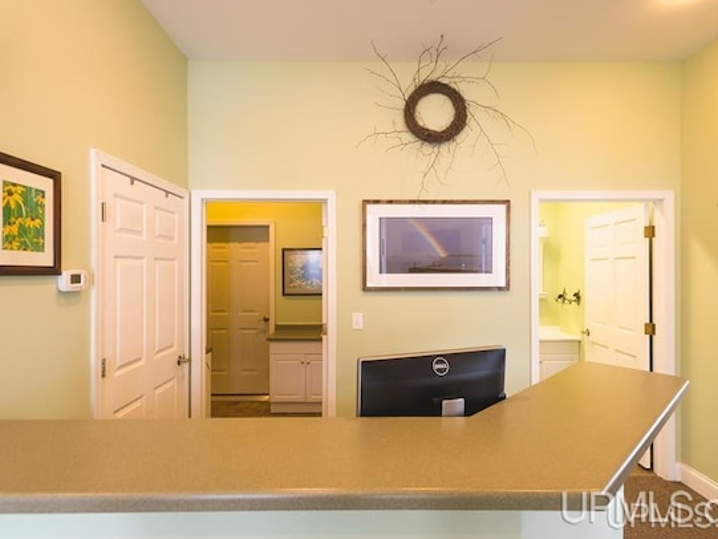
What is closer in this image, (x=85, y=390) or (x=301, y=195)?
(x=85, y=390)

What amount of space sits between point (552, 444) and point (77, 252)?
6.06ft

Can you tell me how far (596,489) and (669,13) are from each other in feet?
8.63

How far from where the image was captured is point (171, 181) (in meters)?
2.44

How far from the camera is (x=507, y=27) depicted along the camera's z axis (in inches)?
88.4

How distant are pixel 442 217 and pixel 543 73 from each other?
121 centimetres

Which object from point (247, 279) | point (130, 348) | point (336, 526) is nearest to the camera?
point (336, 526)

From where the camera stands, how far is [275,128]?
2662mm

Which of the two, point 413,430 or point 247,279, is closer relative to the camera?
point 413,430

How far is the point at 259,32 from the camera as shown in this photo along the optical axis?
2.30 meters

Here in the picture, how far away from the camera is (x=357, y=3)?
6.70 feet

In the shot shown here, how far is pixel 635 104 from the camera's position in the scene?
8.63ft

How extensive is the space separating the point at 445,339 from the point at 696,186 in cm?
194

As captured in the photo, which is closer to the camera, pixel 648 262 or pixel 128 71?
pixel 128 71

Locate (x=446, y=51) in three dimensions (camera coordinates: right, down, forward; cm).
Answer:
(57, -142, 250)

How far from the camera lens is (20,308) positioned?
136 cm

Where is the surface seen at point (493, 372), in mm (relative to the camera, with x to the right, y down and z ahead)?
(483, 369, 1386)

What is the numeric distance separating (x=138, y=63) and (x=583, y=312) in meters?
3.91

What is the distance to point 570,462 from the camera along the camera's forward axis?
0.84 metres

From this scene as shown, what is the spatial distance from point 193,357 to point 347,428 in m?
1.95

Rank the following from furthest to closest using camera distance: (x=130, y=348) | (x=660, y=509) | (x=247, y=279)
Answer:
(x=247, y=279)
(x=660, y=509)
(x=130, y=348)

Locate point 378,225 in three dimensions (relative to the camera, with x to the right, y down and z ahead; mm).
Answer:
(140, -305, 2655)

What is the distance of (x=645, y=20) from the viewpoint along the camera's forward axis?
7.13 feet
